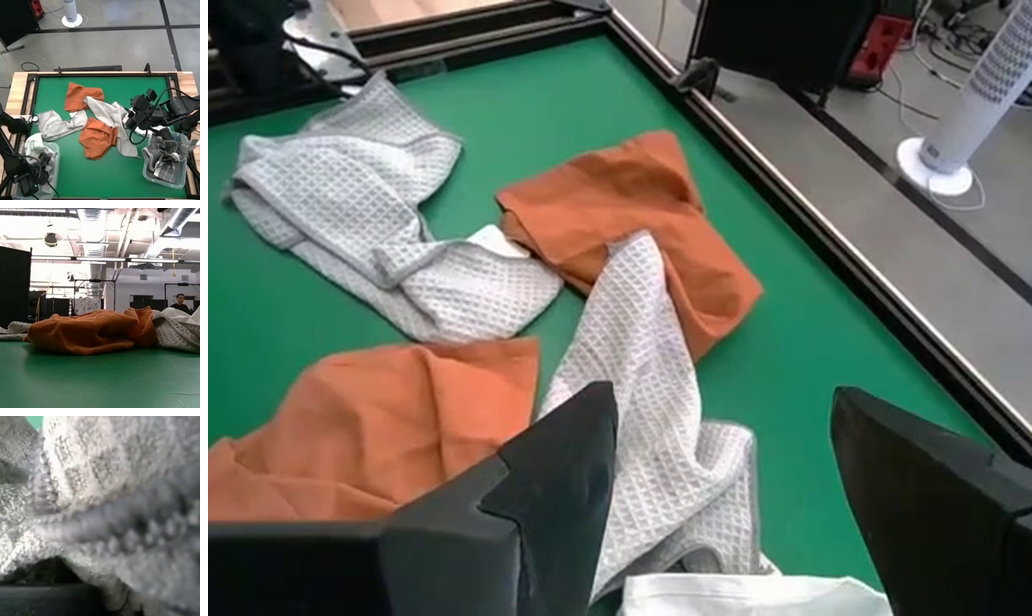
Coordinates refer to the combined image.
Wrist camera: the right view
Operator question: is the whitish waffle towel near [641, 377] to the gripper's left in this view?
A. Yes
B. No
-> A.
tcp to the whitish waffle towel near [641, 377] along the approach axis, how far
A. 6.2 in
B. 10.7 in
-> B.
